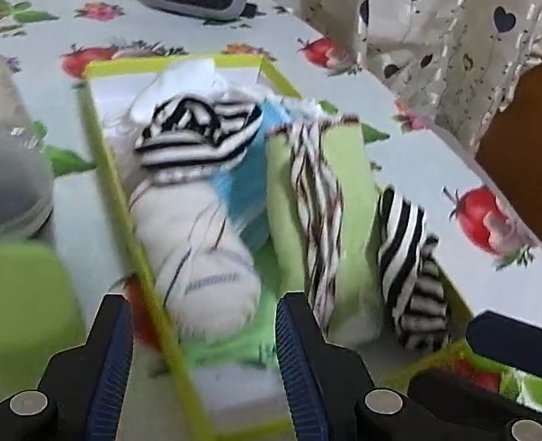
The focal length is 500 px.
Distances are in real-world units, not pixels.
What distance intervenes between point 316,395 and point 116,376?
0.04 metres

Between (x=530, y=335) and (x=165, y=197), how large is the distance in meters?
0.17

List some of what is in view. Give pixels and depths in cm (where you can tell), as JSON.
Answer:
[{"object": "box", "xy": [150, 302]}, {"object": "green roll", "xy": [15, 308], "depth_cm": 16.1}]

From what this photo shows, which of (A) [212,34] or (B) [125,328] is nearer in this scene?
(B) [125,328]

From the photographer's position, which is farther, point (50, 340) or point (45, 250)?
point (45, 250)

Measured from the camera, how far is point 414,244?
229 millimetres

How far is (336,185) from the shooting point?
213 mm

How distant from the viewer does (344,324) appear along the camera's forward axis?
23.0cm

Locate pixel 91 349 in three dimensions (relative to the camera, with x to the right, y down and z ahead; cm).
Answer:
(-3.6, 2.7, 9.5)

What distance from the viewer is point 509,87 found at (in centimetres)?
89.9

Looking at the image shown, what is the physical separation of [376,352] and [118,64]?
268 millimetres

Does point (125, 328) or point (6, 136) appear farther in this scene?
point (6, 136)

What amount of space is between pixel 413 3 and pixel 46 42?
1.827ft

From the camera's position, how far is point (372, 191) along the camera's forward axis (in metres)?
0.24

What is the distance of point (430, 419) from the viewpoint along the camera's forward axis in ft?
0.26

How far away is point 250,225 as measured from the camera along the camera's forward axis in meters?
0.25

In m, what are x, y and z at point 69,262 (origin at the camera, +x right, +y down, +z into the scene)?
(-0.108, 0.024, 0.251)

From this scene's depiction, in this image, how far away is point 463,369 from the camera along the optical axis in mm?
262
